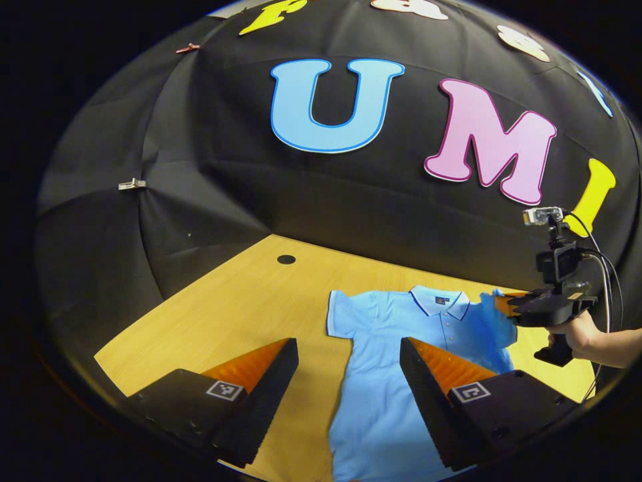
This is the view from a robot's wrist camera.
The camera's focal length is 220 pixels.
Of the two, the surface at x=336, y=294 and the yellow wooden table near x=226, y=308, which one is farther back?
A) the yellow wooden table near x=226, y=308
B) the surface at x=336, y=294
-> B
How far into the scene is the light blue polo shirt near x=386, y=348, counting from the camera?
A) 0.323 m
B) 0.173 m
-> A
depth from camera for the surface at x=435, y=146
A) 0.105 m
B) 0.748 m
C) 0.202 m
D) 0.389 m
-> D
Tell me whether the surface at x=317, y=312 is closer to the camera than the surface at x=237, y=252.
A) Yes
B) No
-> A
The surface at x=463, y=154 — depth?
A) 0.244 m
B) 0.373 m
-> B
